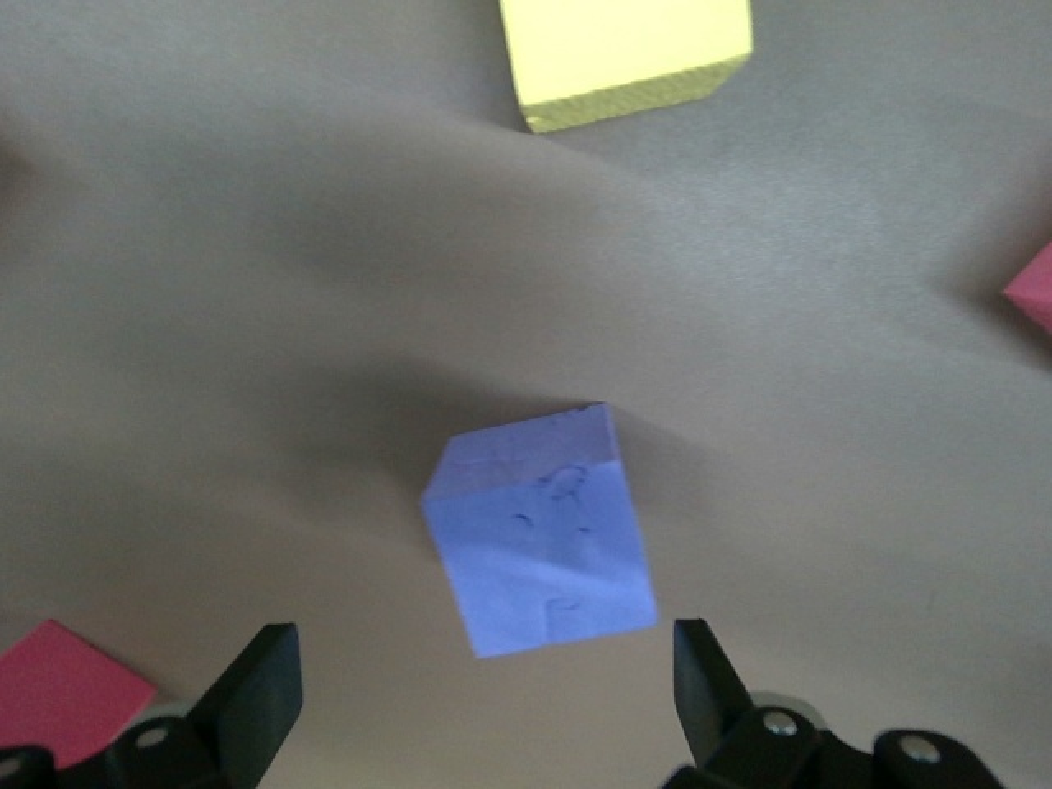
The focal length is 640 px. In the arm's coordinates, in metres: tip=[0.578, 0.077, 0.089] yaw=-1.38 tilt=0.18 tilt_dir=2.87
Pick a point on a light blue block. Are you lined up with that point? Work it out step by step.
Light blue block: pixel (528, 505)
Where the gripper would land: (503, 558)
Error right in the picture: about 0.008 m
Error up in the picture: about 0.018 m
Picture right, in the arm's axes = (cos(yaw), sin(yaw)) = (cos(-1.38), sin(-1.38)) = (0.190, -0.982)
Picture up, in the arm's axes = (-sin(yaw), cos(yaw)) = (0.982, 0.190)
Move = error right * picture right + error up * picture up = 0.008 * (0.190, -0.982) + 0.018 * (0.982, 0.190) = (0.019, -0.004) m
Target = tip + move = (0.578, 0.077) + (0.019, -0.004) = (0.597, 0.073) m
Distance to move = sqrt(0.019^2 + (-0.004)^2) = 0.019 m
Lined up (within 0.02 m)? 0.019 < 0.02, so yes
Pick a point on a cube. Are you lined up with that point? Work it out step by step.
Cube: pixel (589, 58)
Where the gripper would land: (503, 558)
Error right in the picture: about 0.024 m
Error up in the picture: about 0.140 m
Picture right, in the arm's axes = (cos(yaw), sin(yaw)) = (cos(-1.38), sin(-1.38)) = (0.190, -0.982)
Picture up, in the arm's axes = (-sin(yaw), cos(yaw)) = (0.982, 0.190)
Move = error right * picture right + error up * picture up = 0.024 * (0.190, -0.982) + 0.140 * (0.982, 0.190) = (0.142, 0.003) m
Target = tip + move = (0.578, 0.077) + (0.142, 0.003) = (0.720, 0.080) m
Distance to move = sqrt(0.142^2 + 0.003^2) = 0.142 m
Lined up (within 0.02 m)? 0.142 >= 0.02, so no
